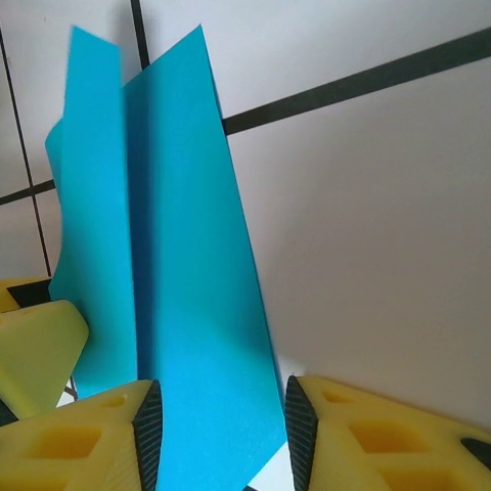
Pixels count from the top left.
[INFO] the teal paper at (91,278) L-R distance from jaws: 4.3 centimeters left.
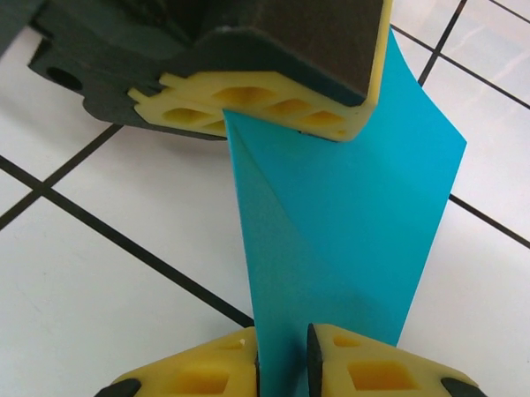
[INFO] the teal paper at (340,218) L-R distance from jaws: 1.7 centimeters right.
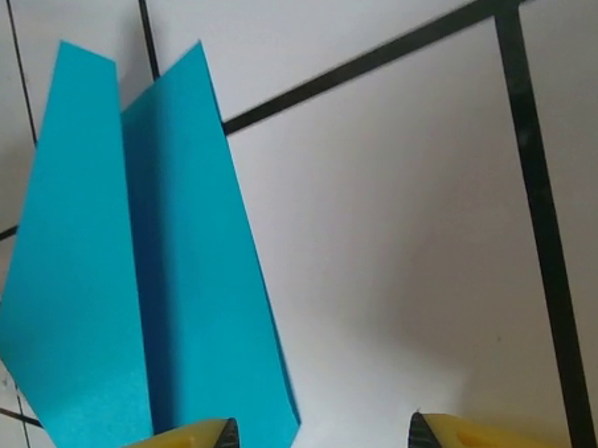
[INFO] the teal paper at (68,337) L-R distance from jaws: 7.8 centimeters left.
